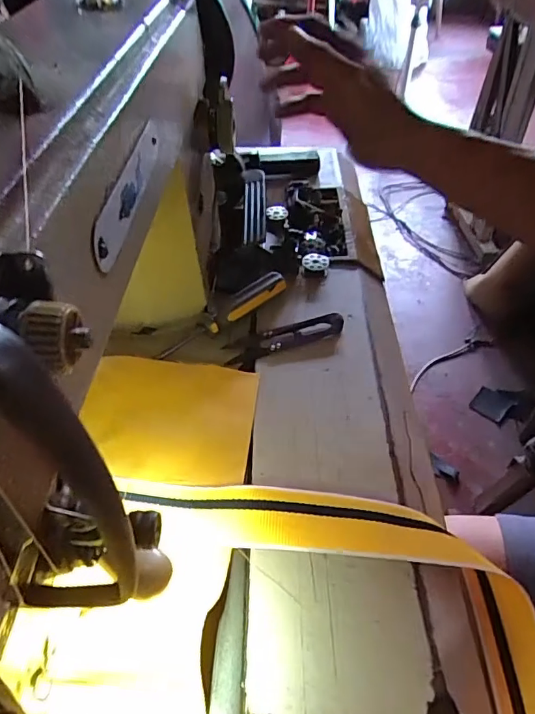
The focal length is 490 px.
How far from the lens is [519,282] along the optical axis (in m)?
1.56

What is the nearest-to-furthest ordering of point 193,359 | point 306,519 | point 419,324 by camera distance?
point 306,519
point 193,359
point 419,324

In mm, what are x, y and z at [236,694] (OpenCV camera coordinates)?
(-15, 159, 232)

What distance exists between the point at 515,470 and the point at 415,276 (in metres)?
1.04

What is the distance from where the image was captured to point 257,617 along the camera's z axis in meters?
0.26

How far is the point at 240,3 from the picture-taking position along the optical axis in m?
1.29

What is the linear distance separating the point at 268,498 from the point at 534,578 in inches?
10.97

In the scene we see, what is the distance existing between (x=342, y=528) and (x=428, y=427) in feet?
3.49

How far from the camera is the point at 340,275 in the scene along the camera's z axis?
464mm

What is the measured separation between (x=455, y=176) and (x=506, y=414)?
1.05 m

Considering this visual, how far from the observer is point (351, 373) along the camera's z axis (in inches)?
14.84

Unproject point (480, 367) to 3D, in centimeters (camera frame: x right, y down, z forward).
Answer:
(62.1, 2.9, 144.4)

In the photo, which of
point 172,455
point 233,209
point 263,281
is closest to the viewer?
point 172,455

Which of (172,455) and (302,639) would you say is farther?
(172,455)

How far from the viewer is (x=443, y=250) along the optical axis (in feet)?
6.15

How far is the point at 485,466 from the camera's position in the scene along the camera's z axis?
3.817 feet

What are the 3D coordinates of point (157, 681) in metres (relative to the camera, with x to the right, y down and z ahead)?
(-0.053, 0.155, 0.237)

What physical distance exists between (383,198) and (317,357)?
1.85 metres

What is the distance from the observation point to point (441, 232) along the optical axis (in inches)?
77.34

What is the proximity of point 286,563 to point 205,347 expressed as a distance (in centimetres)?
18.2

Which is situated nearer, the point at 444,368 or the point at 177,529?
the point at 177,529

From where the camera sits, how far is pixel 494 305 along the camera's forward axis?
1566 millimetres

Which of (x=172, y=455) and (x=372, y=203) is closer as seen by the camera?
(x=172, y=455)
